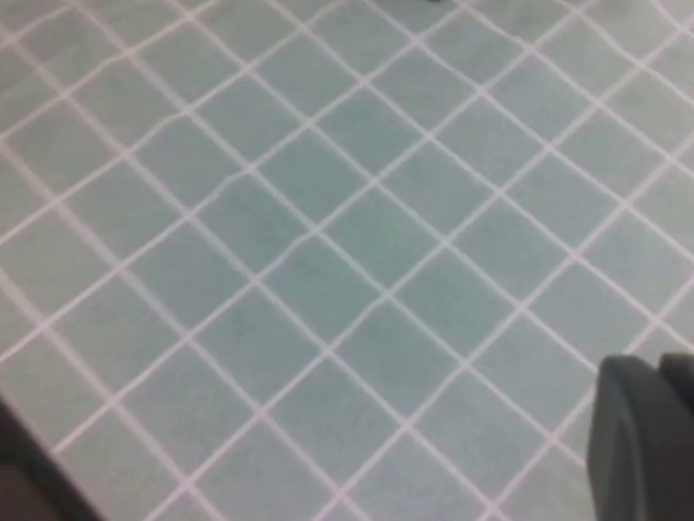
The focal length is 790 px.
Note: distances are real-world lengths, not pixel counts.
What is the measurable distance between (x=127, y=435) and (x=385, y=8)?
10.35 inches

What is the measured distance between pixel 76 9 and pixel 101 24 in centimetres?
1.7

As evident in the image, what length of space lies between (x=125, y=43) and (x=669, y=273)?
296 millimetres

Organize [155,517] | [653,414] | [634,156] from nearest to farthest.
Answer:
[653,414] < [155,517] < [634,156]

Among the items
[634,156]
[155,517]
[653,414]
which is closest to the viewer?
[653,414]

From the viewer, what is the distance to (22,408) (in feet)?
1.078

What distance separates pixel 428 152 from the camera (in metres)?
0.397

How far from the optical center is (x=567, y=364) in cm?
35.0

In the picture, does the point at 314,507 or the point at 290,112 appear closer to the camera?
the point at 314,507

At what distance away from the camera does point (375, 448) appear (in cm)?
32.8

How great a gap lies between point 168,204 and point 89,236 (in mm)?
39

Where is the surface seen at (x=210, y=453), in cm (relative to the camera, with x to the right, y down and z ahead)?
(-5.6, 7.9, 32.4)

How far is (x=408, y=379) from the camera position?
342 mm

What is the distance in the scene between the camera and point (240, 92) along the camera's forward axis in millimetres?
408

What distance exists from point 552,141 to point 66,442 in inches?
10.59

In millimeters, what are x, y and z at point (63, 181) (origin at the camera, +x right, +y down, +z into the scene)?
(-135, -37, 380)

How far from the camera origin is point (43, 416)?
0.328 meters

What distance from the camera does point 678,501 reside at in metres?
0.048

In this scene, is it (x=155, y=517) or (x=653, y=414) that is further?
(x=155, y=517)

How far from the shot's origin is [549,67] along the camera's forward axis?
425 mm

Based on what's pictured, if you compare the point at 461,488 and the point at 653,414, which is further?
the point at 461,488

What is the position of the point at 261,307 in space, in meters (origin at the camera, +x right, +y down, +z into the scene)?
(-0.038, 0.021, 0.354)

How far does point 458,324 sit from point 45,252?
0.190 metres
